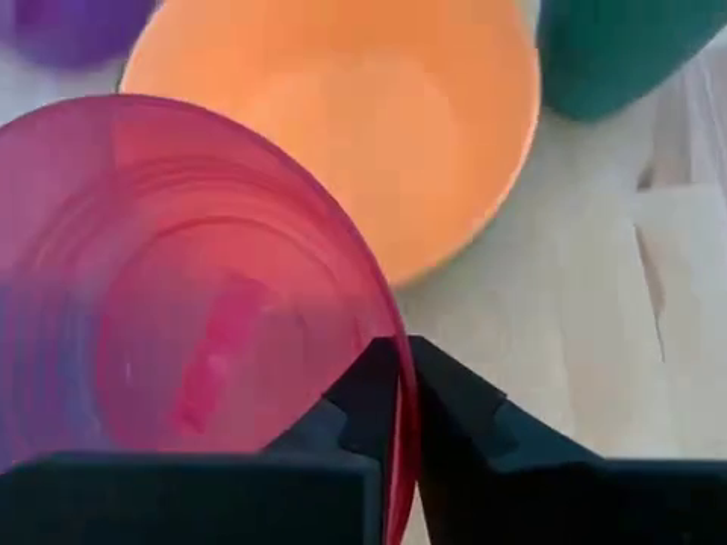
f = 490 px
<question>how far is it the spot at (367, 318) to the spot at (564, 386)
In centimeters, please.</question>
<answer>14.7 centimeters</answer>
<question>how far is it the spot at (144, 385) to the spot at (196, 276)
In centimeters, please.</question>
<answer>3.4 centimeters</answer>
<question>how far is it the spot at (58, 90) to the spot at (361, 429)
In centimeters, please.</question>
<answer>32.9 centimeters</answer>
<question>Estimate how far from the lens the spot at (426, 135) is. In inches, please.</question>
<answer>8.6 inches</answer>
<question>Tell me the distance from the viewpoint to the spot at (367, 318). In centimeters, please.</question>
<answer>12.6 centimeters</answer>
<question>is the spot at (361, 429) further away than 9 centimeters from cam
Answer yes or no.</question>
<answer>No</answer>
